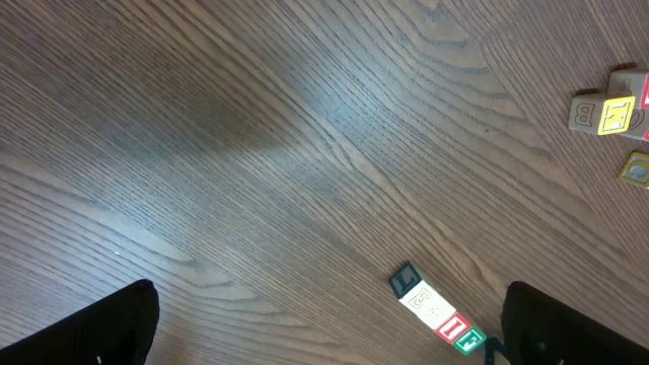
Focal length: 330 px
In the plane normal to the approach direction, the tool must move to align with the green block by 15 centimetres right and 22 centimetres down.
